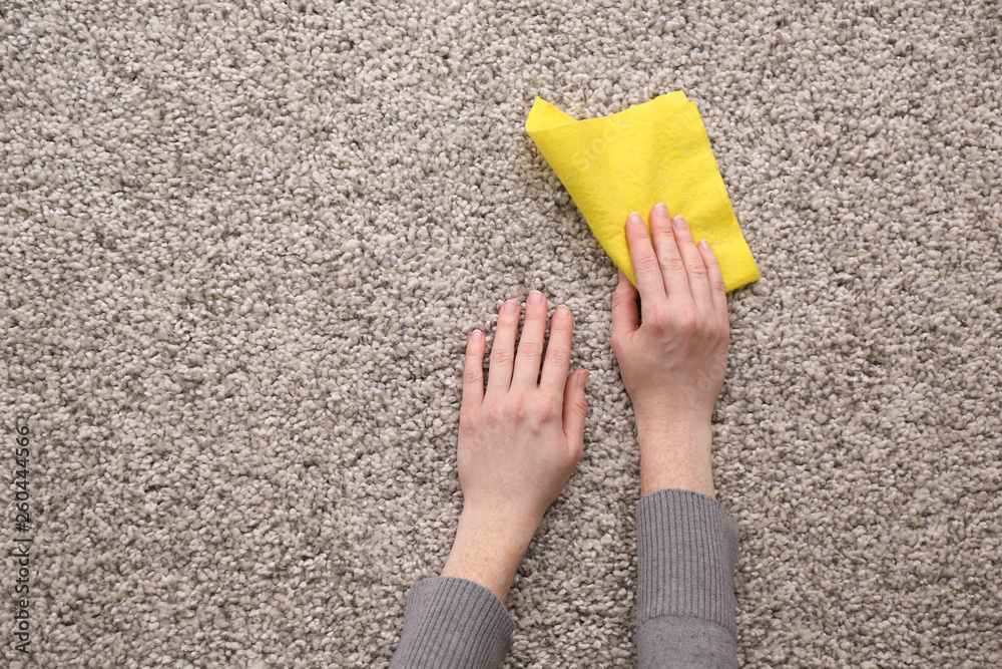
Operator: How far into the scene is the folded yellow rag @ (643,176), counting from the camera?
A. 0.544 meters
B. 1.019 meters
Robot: A
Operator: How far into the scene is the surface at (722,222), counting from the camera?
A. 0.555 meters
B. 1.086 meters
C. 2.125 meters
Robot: A
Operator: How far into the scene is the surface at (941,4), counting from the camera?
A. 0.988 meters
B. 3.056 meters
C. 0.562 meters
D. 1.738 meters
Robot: C
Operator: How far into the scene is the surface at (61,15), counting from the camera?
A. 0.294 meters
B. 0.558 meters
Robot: B
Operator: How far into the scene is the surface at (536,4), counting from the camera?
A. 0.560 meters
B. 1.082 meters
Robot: A
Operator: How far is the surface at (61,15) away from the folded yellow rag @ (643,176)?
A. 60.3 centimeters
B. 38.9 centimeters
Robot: B
